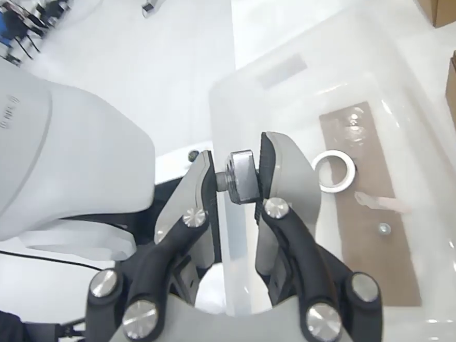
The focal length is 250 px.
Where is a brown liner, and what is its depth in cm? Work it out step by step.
Pixel: (376, 222)
Endpoints: (339, 109), (389, 305)
Span in the image = √((389 − 339)² + (305 − 109)²) = 202 px
Actual span ≈ 21.5 cm
Depth = focal length × actual span ÷ span in the image = 250 × 21.5 ÷ 202 = 26.6 cm
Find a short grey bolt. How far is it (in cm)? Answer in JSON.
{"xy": [239, 184], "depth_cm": 11.7}
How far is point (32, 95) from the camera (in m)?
0.280
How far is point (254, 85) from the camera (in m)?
0.329
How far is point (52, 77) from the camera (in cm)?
302.8
